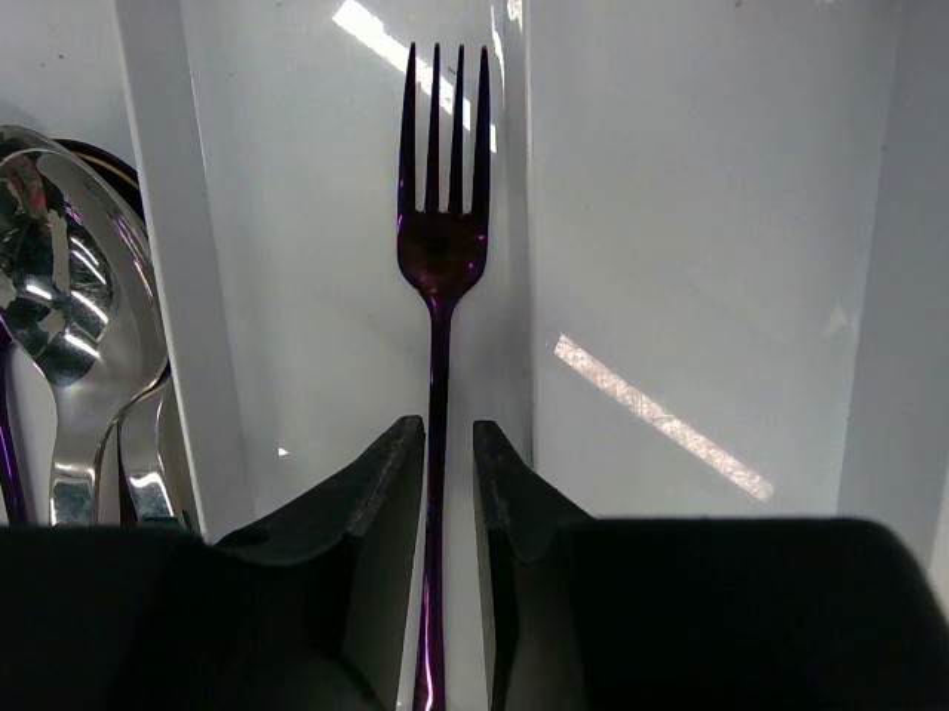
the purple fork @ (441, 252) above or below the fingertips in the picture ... Above.
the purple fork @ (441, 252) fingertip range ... 5 cm.
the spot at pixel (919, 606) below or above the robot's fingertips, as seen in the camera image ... Below.
